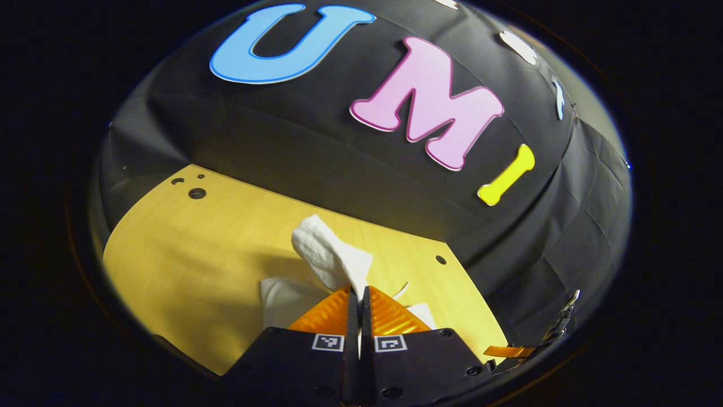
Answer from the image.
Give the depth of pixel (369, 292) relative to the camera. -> 12.1 cm
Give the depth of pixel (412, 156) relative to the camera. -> 43.1 cm
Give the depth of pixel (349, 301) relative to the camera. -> 10.6 cm
